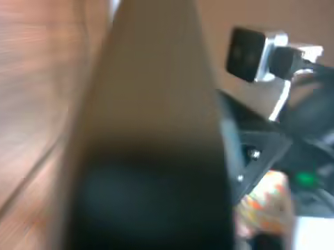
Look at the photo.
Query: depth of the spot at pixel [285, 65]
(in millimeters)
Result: 176 millimeters.
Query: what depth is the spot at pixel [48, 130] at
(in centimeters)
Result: 32.1 centimeters.
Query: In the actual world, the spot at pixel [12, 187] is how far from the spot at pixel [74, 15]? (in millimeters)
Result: 260 millimeters.
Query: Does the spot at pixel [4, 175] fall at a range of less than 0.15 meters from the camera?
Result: No.
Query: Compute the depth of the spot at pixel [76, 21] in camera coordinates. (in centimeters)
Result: 34.6 centimeters.
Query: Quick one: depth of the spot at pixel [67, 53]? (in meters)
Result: 0.337 meters.
